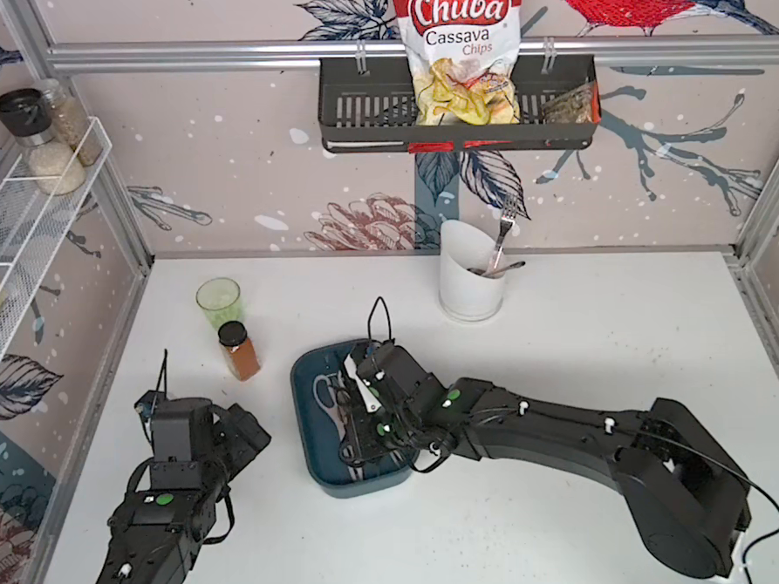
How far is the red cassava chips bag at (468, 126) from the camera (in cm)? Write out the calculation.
Physical size ≈ 14.6 cm
Edges: (417, 127), (519, 125)
Size in the image = √((519 − 417)² + (127 − 125)²) = 102 px
Focal length ≈ 630 px
Depth = focal length × physical size / size in the image = 630 × 14.6 / 102 = 90.2 cm
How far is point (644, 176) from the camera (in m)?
1.178
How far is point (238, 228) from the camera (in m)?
1.243
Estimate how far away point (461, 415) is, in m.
0.667
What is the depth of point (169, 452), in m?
0.647
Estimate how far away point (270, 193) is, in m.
1.187
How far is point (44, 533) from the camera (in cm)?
94.0
